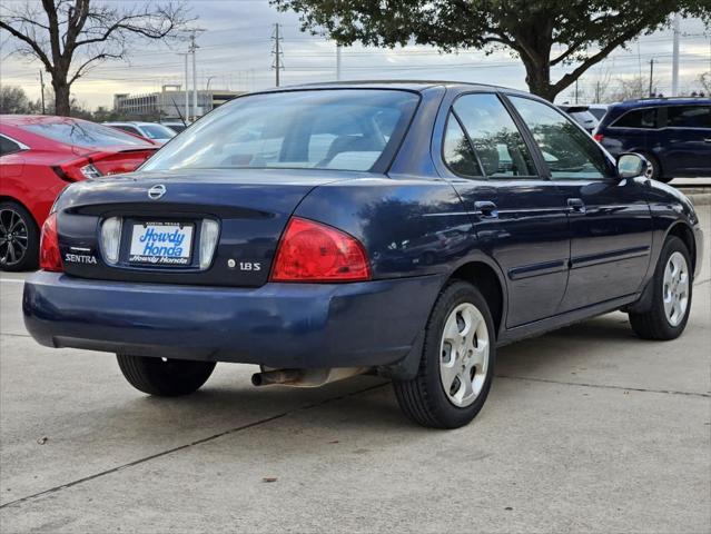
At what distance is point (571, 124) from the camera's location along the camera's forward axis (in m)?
6.36

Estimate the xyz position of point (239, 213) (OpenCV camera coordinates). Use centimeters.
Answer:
(-45, -21, 437)

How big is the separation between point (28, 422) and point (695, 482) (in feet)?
9.65

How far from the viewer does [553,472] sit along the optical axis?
4246 millimetres

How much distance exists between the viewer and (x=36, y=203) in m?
10.9

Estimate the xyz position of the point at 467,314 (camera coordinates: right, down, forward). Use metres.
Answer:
(0.49, 0.21, 4.93)

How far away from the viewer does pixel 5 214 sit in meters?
11.3

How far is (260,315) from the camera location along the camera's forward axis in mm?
4250

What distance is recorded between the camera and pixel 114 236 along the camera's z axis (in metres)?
4.64

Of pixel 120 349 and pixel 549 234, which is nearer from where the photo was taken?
pixel 120 349

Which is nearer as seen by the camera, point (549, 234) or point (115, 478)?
point (115, 478)

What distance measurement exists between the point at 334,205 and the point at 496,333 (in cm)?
135

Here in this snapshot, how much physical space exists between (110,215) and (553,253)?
7.26 ft

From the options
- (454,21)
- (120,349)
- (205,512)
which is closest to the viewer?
(205,512)

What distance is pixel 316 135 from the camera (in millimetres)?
5043

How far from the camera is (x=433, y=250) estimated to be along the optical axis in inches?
183

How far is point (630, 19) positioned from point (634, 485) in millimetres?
23824

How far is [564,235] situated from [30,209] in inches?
267

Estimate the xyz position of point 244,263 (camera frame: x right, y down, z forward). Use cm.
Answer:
(-43, -1, 433)

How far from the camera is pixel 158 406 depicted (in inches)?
214

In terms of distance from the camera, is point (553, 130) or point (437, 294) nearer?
point (437, 294)

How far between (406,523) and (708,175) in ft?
59.8

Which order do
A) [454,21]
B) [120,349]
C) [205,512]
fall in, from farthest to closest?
[454,21]
[120,349]
[205,512]
